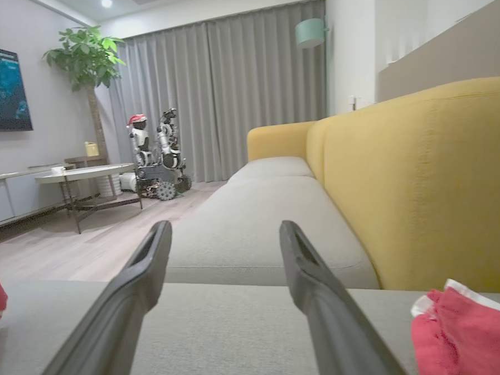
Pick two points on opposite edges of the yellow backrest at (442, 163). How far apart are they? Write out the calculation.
Real span ≈ 34.6 cm
Edges: (442, 86), (442, 283)
Apparent span = 283 - 86 = 197 px
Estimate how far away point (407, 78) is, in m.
1.167
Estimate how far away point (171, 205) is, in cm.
272.1
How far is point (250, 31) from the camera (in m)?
3.289
